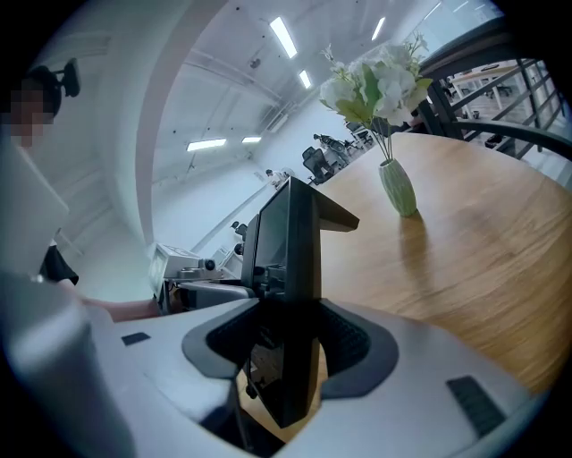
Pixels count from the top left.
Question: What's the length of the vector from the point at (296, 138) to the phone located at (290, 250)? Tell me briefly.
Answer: Just about 566 cm.

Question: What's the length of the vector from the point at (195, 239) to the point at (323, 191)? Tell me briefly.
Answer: Just about 304 cm.

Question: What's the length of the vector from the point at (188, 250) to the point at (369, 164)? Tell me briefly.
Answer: Just about 331 cm.

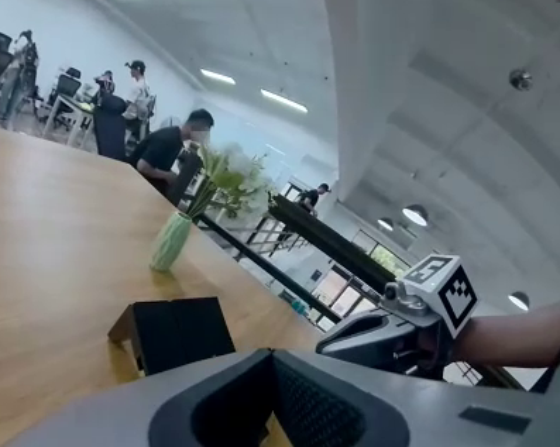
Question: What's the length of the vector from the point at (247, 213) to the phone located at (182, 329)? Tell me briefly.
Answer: Just about 22 cm.

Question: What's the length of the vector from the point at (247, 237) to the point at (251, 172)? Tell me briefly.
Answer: Just about 184 cm.

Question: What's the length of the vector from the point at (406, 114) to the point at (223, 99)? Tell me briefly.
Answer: Just about 469 cm.

